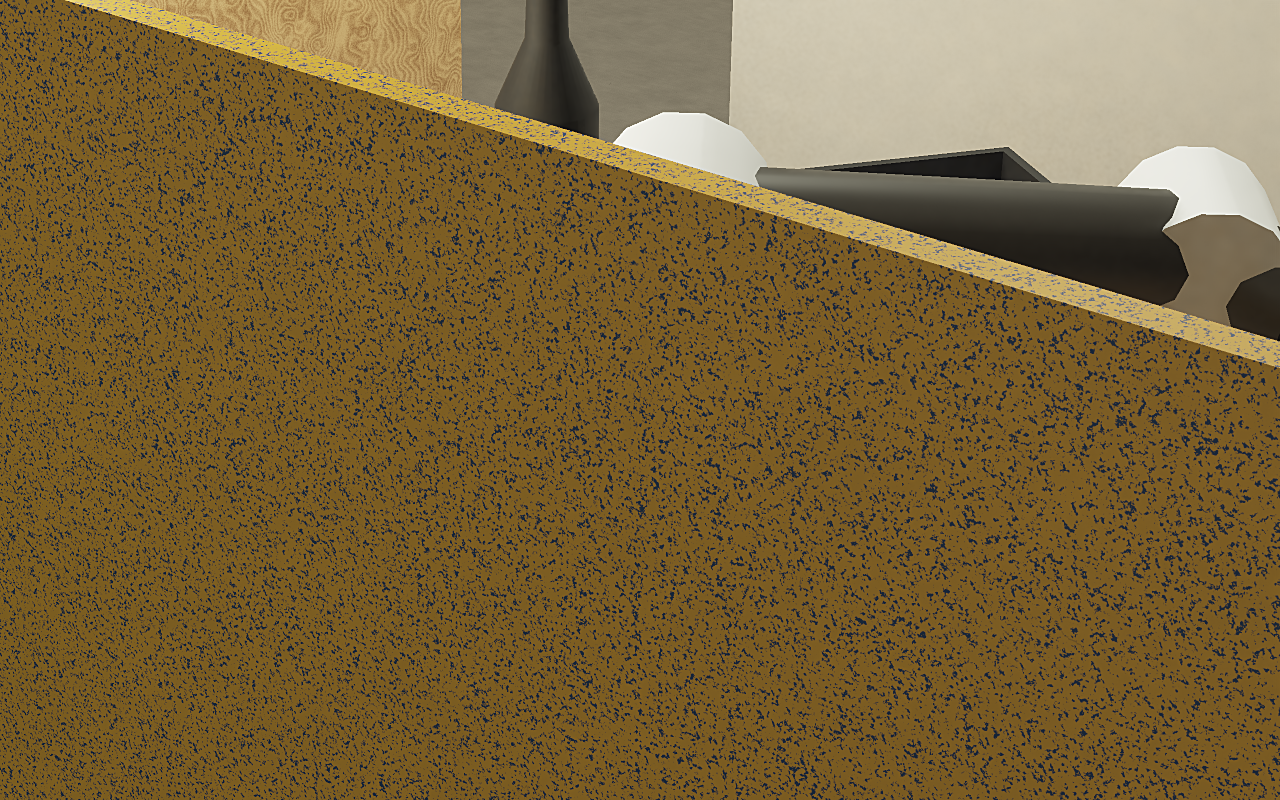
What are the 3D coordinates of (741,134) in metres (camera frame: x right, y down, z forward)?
(0.051, -0.132, 1.330)

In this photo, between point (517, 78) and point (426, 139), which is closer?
point (426, 139)

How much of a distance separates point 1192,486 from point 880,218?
38.9 cm

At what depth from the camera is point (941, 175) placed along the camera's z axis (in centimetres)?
190.0

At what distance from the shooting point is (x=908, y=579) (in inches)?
42.03

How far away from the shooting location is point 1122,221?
1413mm

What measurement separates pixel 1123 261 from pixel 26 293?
0.573 metres

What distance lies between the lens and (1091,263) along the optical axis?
4.592ft

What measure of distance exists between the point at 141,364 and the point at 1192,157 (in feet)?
1.949

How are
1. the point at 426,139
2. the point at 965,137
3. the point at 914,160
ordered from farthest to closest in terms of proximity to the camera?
the point at 965,137 → the point at 914,160 → the point at 426,139

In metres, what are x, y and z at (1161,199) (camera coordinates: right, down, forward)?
(0.282, -0.108, 1.441)

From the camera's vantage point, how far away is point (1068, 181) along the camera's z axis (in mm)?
2195

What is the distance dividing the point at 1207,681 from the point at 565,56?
1006mm

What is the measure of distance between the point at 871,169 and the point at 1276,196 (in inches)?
15.35

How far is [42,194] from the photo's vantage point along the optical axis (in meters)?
1.332

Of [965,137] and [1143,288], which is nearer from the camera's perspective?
[1143,288]

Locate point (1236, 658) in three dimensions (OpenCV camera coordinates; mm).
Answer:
(220, 95, 982)

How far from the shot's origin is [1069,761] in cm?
104.9

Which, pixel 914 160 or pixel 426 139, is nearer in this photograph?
pixel 426 139

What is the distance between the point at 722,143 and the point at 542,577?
246mm

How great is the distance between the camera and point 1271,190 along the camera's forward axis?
208.3cm

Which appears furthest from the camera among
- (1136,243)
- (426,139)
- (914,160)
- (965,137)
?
(965,137)

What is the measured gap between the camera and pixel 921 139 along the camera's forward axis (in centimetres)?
227.2
